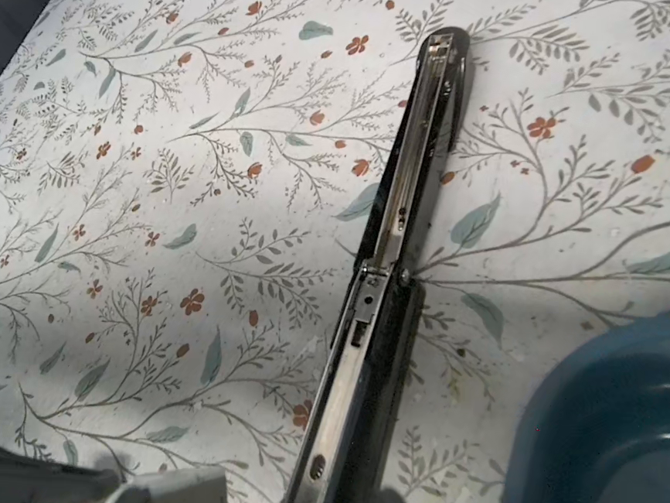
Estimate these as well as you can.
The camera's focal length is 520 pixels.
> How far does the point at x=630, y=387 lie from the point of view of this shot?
about 18.2 centimetres
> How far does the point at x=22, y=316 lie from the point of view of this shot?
about 37.7 centimetres
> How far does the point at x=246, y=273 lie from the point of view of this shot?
about 31.4 centimetres
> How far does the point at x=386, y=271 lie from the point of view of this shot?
about 25.0 centimetres
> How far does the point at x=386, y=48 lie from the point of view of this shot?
about 35.3 centimetres
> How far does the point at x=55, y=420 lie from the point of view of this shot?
about 31.9 centimetres
